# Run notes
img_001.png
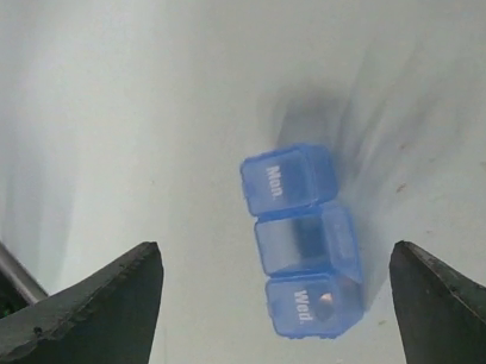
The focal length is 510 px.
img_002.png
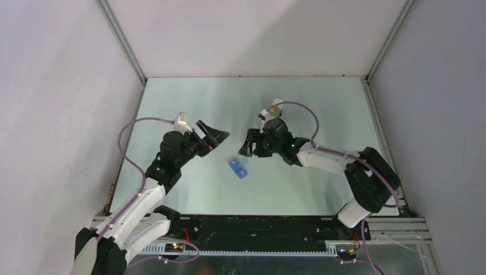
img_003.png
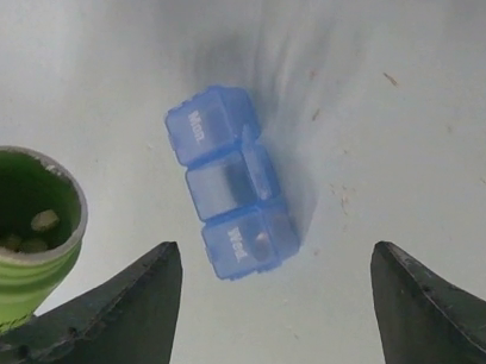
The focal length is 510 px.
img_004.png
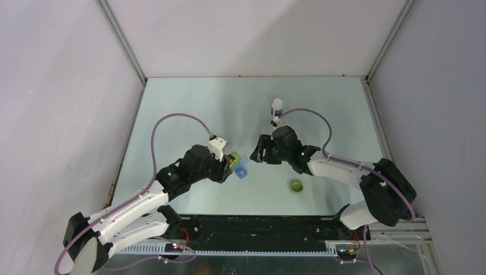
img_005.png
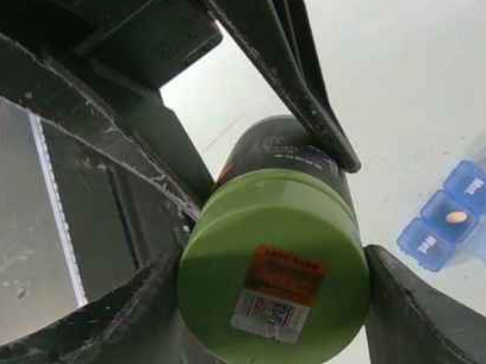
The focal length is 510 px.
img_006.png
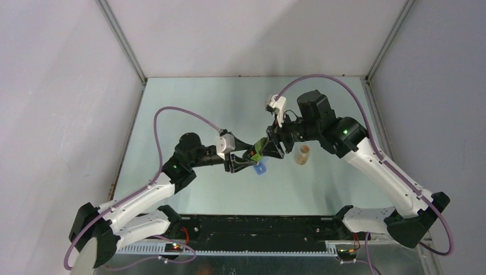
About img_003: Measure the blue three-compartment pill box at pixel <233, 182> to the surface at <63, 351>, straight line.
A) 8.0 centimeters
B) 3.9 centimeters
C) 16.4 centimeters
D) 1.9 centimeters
C) 16.4 centimeters
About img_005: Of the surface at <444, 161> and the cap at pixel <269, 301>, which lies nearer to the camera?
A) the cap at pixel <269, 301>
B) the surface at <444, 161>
A) the cap at pixel <269, 301>
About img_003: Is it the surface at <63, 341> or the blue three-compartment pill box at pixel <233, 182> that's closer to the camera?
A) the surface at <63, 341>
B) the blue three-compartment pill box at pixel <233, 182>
A) the surface at <63, 341>
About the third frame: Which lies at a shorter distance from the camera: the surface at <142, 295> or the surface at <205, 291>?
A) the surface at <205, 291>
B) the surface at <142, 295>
B) the surface at <142, 295>
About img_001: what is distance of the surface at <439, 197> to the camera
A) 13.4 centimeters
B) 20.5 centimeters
B) 20.5 centimeters
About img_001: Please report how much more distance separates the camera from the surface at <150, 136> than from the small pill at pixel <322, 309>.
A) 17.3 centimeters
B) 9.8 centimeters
B) 9.8 centimeters
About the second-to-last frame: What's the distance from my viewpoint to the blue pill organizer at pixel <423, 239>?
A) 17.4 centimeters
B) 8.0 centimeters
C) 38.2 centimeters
C) 38.2 centimeters
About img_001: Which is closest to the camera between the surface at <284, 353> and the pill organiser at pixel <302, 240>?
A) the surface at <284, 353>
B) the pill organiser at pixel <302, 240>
B) the pill organiser at pixel <302, 240>
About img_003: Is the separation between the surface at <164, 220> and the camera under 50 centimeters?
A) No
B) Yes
B) Yes
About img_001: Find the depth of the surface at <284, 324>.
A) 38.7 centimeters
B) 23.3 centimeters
B) 23.3 centimeters
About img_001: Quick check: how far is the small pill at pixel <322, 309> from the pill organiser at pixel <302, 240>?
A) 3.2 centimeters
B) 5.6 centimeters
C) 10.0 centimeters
A) 3.2 centimeters
